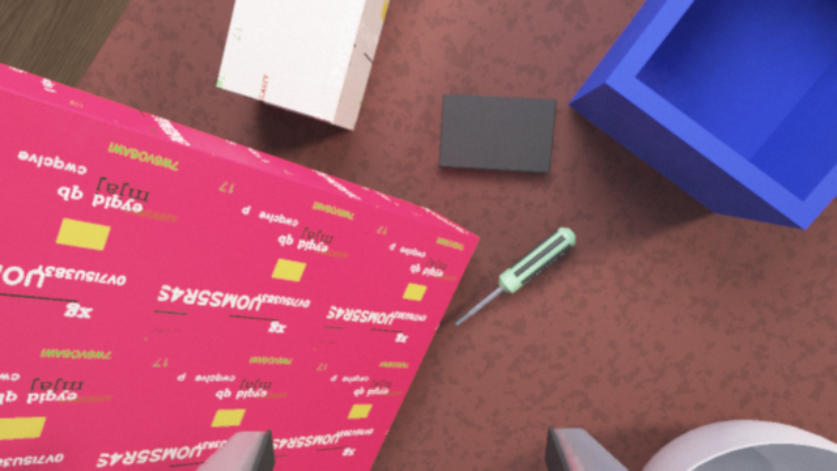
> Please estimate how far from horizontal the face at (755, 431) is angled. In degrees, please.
84
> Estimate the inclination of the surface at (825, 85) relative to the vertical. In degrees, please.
0
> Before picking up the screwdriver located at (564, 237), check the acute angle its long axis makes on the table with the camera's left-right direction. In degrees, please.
40
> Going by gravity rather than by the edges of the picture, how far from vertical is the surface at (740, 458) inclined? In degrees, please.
90
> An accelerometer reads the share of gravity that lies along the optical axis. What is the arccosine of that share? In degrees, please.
9
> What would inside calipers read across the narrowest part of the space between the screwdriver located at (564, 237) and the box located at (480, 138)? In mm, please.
30
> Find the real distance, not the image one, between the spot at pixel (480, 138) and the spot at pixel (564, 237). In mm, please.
69
